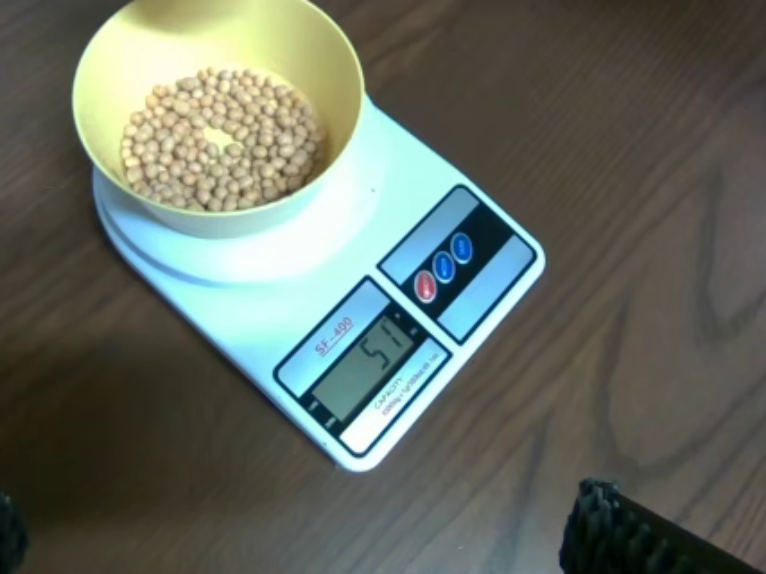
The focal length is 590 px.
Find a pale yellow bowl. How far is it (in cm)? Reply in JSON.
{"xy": [176, 33], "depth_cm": 27.1}
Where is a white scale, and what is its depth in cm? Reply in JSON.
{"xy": [348, 302], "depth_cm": 27.4}
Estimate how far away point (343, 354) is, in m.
0.267
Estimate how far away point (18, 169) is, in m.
0.315
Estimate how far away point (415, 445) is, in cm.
27.1
